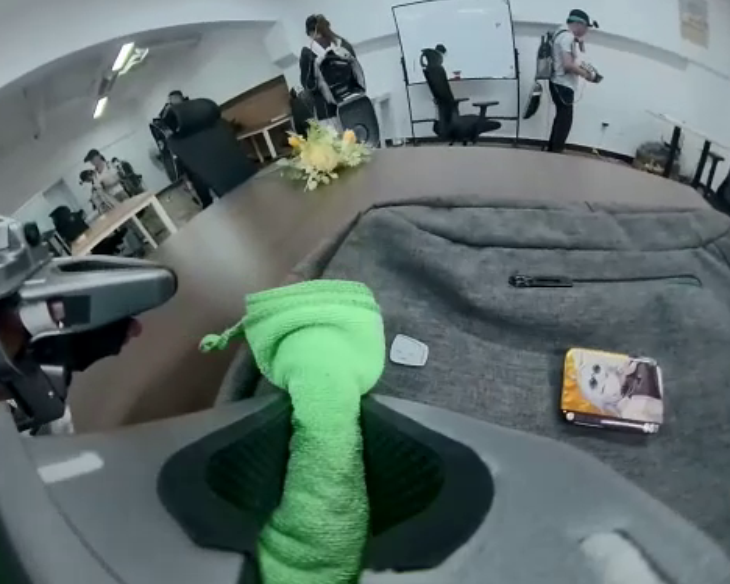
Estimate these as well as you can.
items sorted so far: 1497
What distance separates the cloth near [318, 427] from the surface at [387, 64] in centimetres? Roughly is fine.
351 centimeters
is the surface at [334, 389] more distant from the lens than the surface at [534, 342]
nope
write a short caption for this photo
a gripper holds a bright green cloth item over a table in a busy office.
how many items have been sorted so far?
1497 items
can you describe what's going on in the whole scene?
a gripper is holding something soft and green above a table with a grey fabric item, a small white piece and a little illustrated box on it. behind the table there's a flower arrangement, some office chairs and a whiteboard. a few people are standing around the room, some wearing backpacks.
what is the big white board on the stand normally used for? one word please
writing
